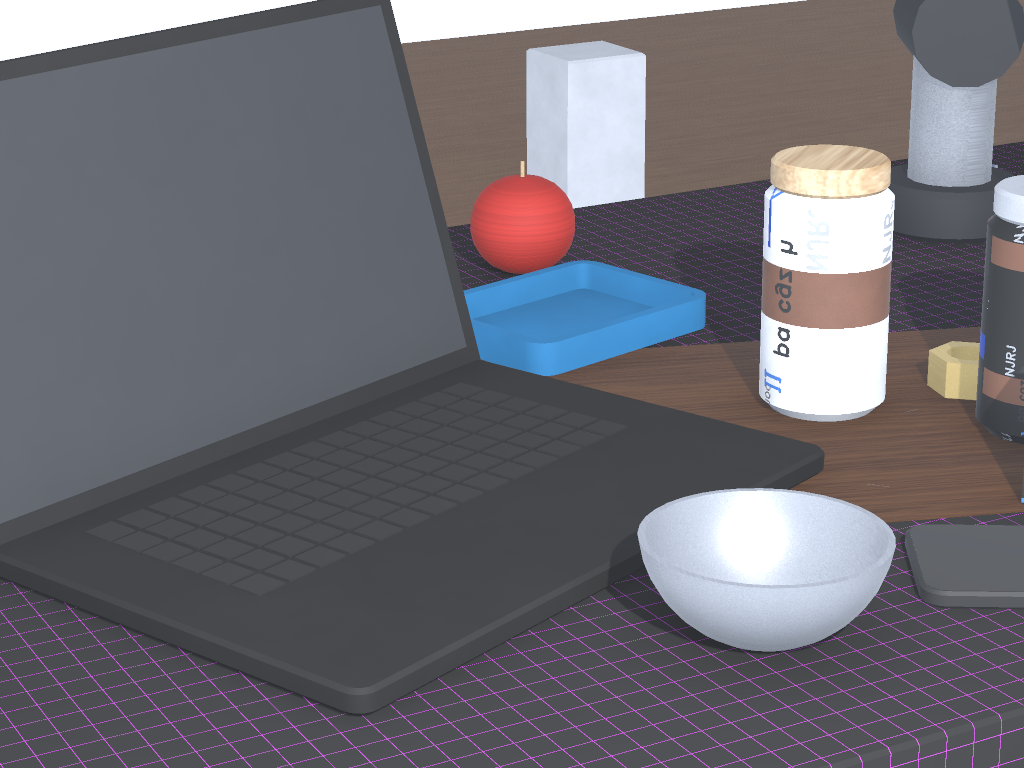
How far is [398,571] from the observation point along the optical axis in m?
0.981

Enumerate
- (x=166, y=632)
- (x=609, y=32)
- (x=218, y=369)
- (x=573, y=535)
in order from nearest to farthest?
(x=166, y=632), (x=573, y=535), (x=218, y=369), (x=609, y=32)

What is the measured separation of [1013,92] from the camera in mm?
5445

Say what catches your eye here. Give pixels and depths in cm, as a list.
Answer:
- jar [826,282]: 116.1 cm
- bowl [765,555]: 98.7 cm

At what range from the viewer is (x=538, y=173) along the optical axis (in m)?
3.477

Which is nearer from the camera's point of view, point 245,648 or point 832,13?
point 245,648

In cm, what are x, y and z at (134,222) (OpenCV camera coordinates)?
(-18.1, -7.8, 108.5)

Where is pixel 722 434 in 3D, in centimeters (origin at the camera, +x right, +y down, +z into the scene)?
(10.6, 2.5, 114.0)

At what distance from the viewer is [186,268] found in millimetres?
1107

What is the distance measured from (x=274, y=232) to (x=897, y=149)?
12.732 feet

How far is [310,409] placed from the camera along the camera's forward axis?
1.159 meters

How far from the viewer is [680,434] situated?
1.140 meters

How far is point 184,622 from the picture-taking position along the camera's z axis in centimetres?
93.4

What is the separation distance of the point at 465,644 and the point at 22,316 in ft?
0.891

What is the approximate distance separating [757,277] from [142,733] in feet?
2.242

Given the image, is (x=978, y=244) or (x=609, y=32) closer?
(x=978, y=244)

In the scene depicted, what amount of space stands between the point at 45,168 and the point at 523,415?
0.277 meters

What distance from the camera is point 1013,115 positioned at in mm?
5202
